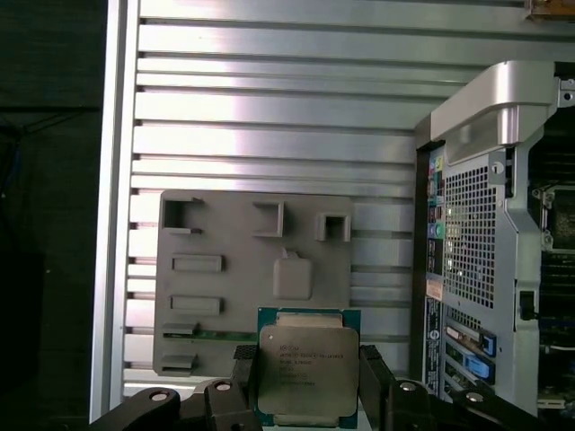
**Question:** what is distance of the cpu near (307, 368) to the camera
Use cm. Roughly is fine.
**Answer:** Depth: 15 centimeters.

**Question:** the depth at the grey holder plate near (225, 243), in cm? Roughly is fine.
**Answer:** 40 centimeters.

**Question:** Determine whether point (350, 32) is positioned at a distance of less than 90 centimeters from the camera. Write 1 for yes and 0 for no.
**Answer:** 1

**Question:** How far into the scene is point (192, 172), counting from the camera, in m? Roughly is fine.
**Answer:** Somewhere near 0.41 meters.

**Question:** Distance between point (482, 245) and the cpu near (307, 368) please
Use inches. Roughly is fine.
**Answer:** Just about 8 inches.

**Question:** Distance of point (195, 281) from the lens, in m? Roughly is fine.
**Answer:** The depth is 0.40 meters.

